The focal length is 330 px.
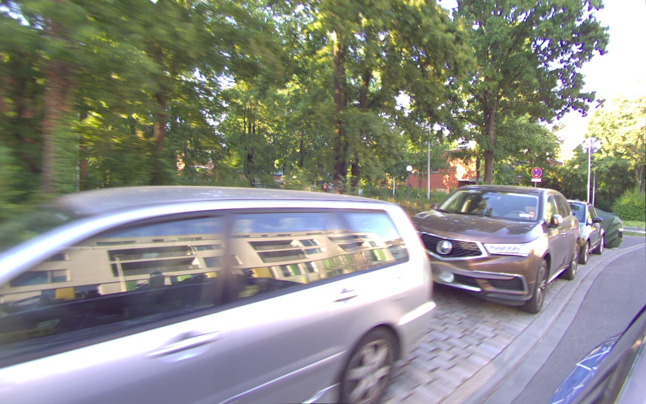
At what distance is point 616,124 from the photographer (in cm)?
3122

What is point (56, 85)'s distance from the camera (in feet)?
14.0

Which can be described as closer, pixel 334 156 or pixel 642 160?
pixel 334 156

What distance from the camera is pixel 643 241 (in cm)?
1276

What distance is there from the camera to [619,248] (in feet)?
34.9

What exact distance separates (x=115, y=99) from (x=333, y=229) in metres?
3.79

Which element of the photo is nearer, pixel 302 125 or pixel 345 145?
pixel 302 125

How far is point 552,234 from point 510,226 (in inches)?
28.8

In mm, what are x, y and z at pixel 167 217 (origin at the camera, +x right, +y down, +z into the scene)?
(-685, 83, 1512)

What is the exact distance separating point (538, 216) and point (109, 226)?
5434 millimetres

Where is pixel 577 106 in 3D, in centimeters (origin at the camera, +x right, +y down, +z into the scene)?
(1032, -350, 1331)

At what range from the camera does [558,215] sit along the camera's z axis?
193 inches

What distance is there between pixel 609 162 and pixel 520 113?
18611mm

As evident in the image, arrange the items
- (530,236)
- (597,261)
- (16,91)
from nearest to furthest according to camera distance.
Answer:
(530,236) → (16,91) → (597,261)

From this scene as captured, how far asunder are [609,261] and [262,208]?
10136mm

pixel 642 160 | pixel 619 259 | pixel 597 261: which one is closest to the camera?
pixel 597 261

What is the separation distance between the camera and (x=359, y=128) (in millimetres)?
7534

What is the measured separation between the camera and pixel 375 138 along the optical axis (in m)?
8.44

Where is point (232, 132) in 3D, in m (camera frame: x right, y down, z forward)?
(-5.36, -3.91, 20.82)

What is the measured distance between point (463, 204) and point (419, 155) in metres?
38.4

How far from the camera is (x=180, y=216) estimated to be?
5.03 feet

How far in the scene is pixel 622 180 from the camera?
2980 cm

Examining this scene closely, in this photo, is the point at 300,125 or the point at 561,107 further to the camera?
the point at 561,107
